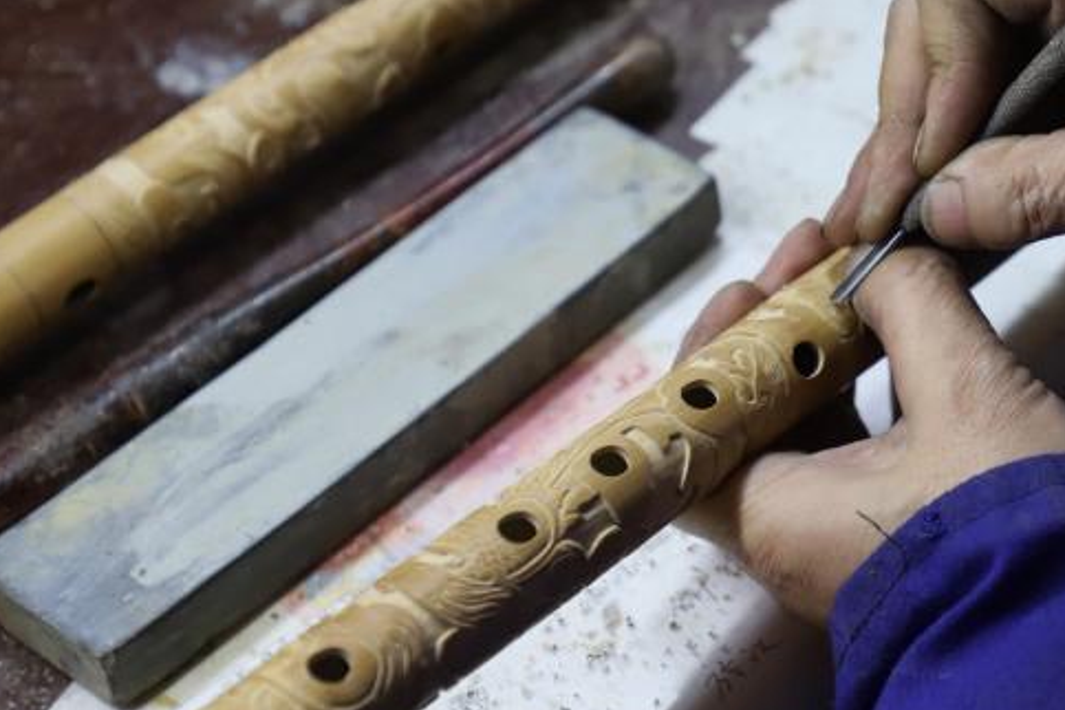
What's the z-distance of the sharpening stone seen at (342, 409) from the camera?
about 63.8 cm

